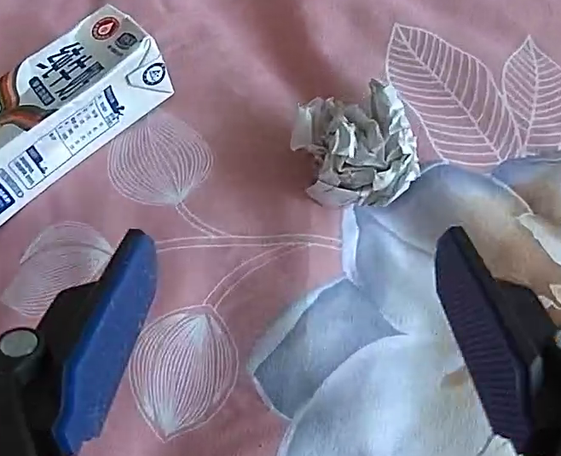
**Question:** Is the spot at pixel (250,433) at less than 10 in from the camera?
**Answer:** yes

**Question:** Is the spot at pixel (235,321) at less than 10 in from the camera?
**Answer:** yes

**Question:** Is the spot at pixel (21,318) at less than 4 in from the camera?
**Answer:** no

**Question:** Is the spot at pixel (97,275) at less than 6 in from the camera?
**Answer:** no

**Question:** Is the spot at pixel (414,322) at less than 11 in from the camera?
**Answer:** yes

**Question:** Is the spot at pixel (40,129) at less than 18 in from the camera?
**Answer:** yes

